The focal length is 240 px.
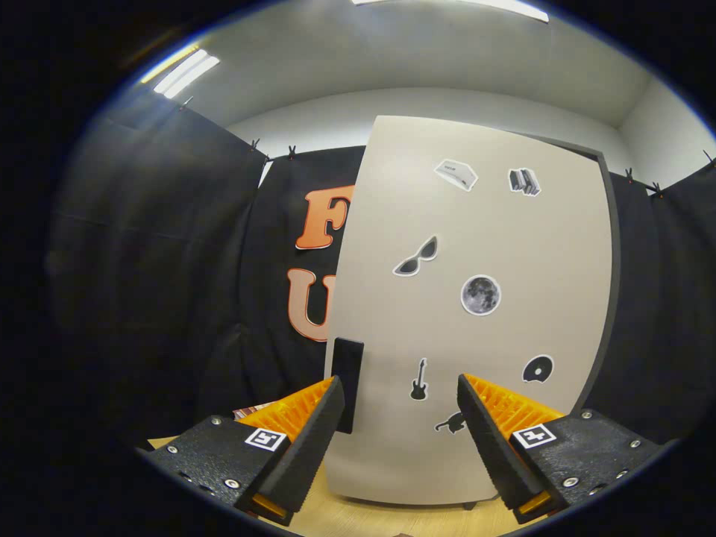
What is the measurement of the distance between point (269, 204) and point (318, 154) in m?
0.376

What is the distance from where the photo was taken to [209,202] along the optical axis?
92.8cm

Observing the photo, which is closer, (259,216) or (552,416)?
(552,416)

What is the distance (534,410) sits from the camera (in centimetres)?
7.2

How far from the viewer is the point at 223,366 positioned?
0.941 m

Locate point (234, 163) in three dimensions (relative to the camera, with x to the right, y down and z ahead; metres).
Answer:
(-0.652, -0.601, 1.018)

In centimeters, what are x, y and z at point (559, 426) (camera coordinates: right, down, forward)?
(7.3, 7.0, 4.8)

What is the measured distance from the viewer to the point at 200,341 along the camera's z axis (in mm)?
885

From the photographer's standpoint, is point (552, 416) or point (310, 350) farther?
point (310, 350)

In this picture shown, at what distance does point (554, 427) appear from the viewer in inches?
1.94

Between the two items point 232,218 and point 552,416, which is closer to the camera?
point 552,416

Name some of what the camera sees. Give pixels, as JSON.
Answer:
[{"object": "light wooden floor", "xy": [396, 518]}, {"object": "dark rectangular handle", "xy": [347, 381]}]

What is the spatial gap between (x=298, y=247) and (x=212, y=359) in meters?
0.728

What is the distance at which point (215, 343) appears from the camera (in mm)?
945

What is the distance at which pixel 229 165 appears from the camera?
98.9 centimetres

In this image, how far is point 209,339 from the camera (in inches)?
36.34

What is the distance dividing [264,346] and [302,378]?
247 millimetres

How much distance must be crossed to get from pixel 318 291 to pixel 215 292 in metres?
0.504
